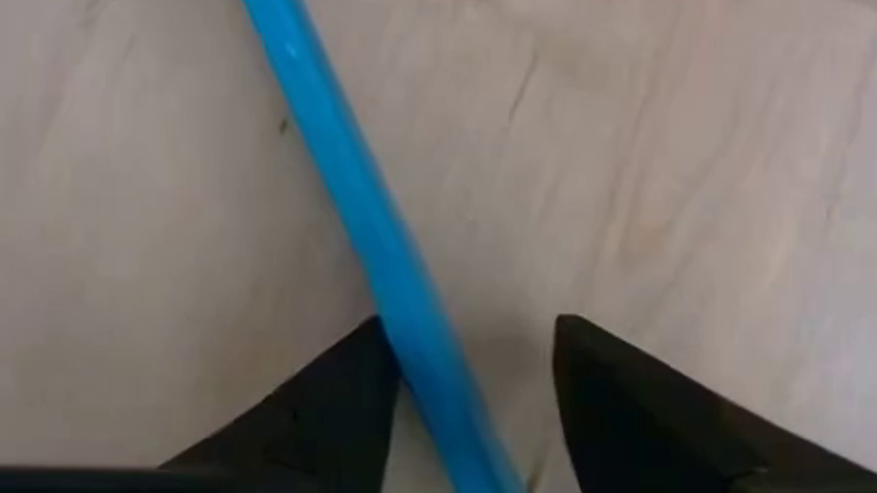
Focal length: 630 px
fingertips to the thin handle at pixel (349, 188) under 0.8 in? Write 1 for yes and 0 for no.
0
